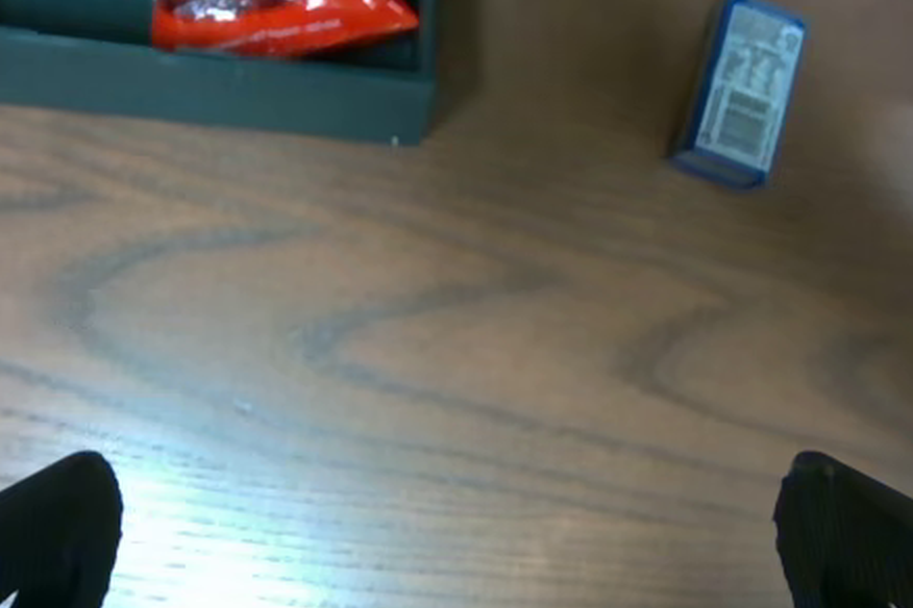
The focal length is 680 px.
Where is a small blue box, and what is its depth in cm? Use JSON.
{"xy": [728, 140], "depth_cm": 28.5}
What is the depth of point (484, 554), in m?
0.277
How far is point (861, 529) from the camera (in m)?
0.077
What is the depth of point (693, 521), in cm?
28.9
